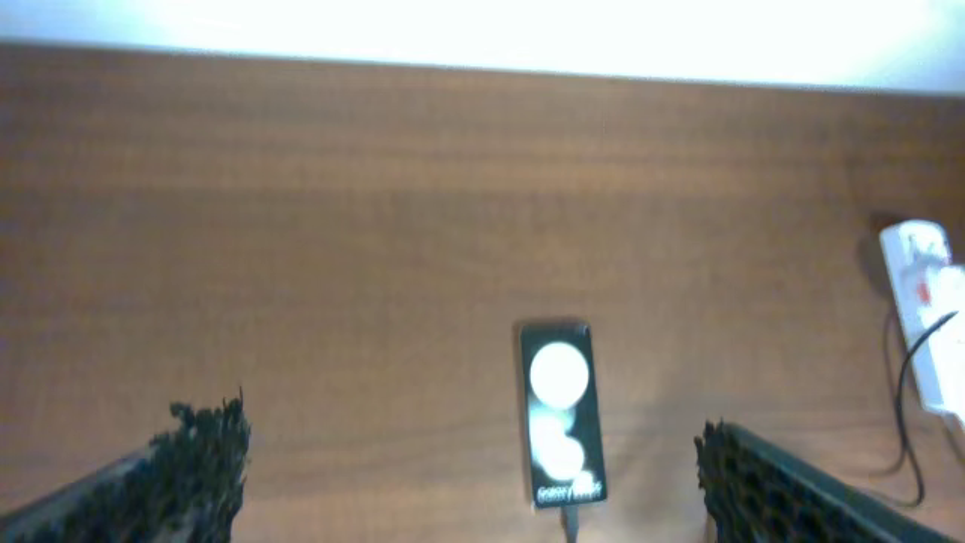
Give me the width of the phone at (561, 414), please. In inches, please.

Approx. 2.7 in.

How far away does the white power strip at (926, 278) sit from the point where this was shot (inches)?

Approx. 20.0 in.

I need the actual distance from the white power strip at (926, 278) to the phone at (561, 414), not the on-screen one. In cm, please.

Approx. 41.6 cm.

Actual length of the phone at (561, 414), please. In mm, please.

Approx. 165 mm.

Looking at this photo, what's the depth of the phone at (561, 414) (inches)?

Approx. 17.9 in.

